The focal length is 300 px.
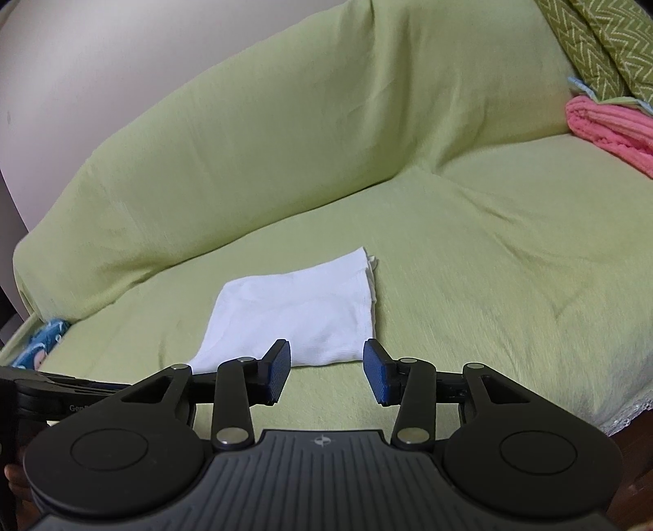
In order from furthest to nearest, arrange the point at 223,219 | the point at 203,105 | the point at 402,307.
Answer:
the point at 223,219
the point at 203,105
the point at 402,307

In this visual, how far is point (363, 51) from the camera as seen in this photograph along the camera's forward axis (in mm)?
518

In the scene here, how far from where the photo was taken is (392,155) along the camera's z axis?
0.66 meters

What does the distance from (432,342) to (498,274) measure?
125mm

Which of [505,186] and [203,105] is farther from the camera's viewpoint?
[203,105]

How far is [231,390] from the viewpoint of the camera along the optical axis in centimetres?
7.5

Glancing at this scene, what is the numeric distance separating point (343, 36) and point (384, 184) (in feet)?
1.20

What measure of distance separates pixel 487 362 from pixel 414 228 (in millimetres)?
285

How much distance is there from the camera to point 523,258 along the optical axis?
32.4 cm

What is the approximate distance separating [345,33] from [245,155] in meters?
0.36

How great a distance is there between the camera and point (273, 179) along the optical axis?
0.67 meters

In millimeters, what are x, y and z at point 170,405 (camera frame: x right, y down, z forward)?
(-38, 32, 64)

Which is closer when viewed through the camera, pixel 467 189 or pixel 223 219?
pixel 467 189

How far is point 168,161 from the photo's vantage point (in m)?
0.64

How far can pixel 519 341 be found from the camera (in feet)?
0.78

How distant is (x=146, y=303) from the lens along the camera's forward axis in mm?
739

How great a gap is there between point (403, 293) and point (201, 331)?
330 millimetres

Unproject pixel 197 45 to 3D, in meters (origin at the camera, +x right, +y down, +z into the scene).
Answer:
(-0.376, -0.692, 0.663)

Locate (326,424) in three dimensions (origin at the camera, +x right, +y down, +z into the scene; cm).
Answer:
(0.4, 13.4, 25.4)

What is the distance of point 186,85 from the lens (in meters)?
0.58

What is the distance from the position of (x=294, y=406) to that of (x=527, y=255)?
330 mm

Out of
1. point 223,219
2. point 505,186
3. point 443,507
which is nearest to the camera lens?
point 443,507

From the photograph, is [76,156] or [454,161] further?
[76,156]
